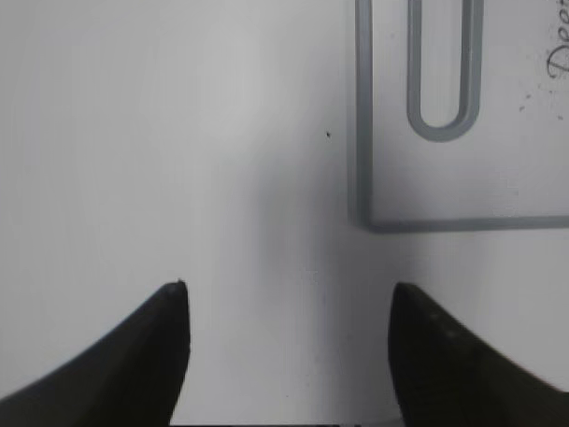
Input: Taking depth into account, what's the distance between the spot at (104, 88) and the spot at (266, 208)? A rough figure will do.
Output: Approx. 12 cm
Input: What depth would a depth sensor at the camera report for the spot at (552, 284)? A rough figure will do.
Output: Approx. 29 cm
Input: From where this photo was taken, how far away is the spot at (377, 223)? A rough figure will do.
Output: Approx. 29 cm
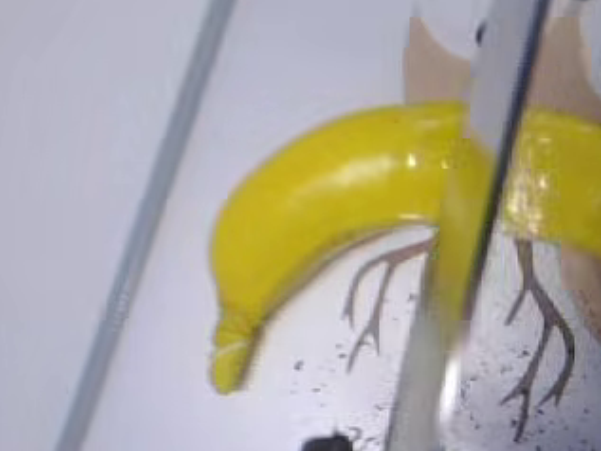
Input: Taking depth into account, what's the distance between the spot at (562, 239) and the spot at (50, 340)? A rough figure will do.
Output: Approx. 17 cm
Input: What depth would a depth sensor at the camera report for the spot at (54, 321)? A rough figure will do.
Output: Approx. 32 cm
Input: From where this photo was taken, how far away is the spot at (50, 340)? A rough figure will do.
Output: Approx. 32 cm
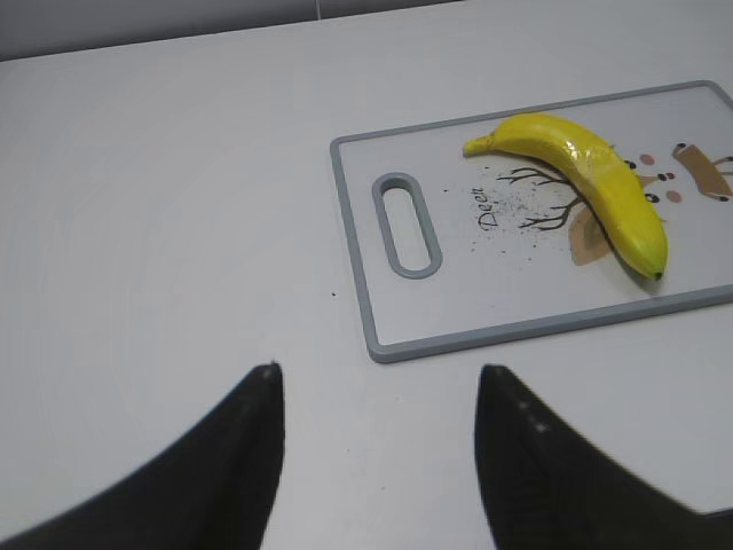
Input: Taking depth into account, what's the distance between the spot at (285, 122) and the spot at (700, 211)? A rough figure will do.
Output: Approx. 36 cm
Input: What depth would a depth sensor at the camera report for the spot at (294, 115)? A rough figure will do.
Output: Approx. 54 cm
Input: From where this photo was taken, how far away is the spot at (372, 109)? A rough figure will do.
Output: Approx. 54 cm
